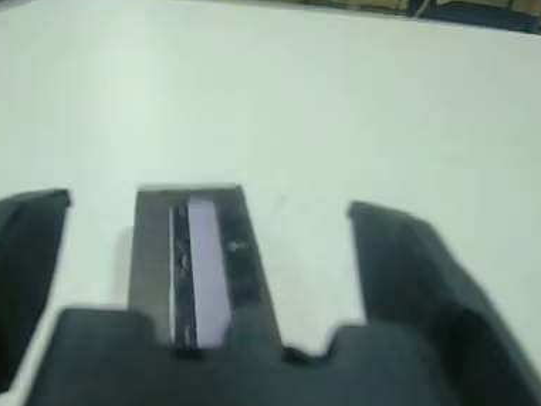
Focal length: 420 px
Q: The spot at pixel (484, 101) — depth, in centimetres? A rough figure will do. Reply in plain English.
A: 39 centimetres or so.
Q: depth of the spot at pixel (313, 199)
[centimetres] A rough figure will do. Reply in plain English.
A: The camera is 25 centimetres from the spot at pixel (313, 199).
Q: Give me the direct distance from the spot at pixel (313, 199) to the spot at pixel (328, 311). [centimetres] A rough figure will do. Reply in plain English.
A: I get 8 centimetres.
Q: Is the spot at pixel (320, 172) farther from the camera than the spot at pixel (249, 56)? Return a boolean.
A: False
